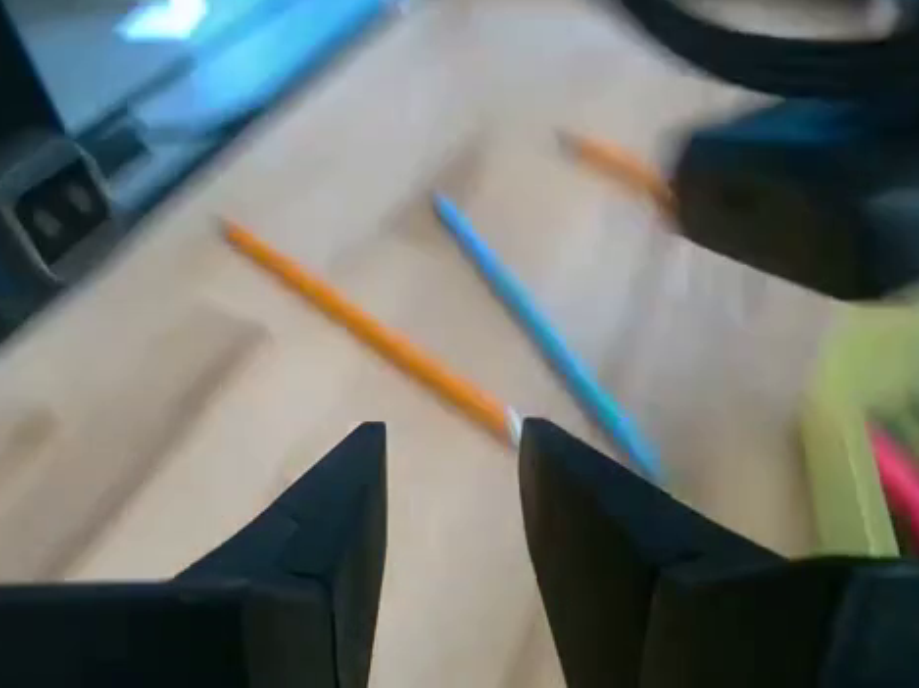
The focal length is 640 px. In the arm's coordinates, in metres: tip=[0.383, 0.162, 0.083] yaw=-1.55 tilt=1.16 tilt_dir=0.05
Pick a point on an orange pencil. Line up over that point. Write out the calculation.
Orange pencil: at (369, 326)
Where the gripper would land: (449, 648)
Offset right in the picture ≈ -0.023 m
Offset up in the picture ≈ 0.115 m
Picture right, in the arm's axes = (cos(yaw), sin(yaw)) = (cos(-1.55), sin(-1.55)) = (0.021, -1.000)
Picture up, in the arm's axes = (-sin(yaw), cos(yaw)) = (1.000, 0.021)
Move = offset right * picture right + offset up * picture up = -0.023 * (0.021, -1.000) + 0.115 * (1.000, 0.021) = (0.115, 0.025) m
Target = tip + move = (0.383, 0.162) + (0.115, 0.025) = (0.498, 0.187) m
Distance to move = sqrt(0.115^2 + 0.025^2) = 0.118 m
Lined up to begin with (within 0.02 m)? 0.118 >= 0.02, so no
